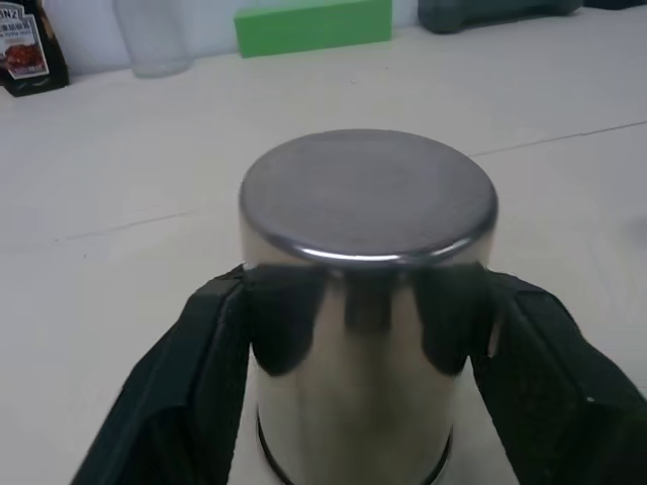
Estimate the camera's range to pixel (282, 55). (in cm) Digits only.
51.4
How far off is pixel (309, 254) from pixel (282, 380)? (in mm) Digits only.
33
